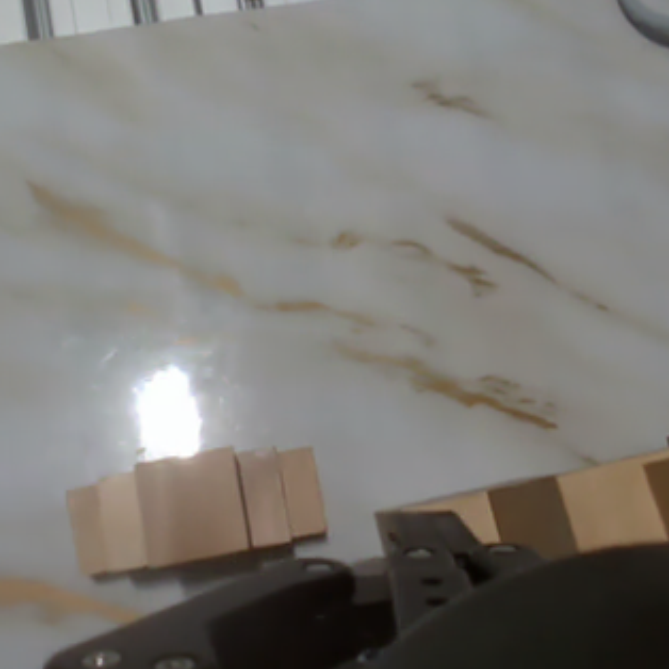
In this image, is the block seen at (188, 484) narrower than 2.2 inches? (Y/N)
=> Y
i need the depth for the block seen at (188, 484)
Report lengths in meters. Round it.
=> 0.28 meters from the camera.
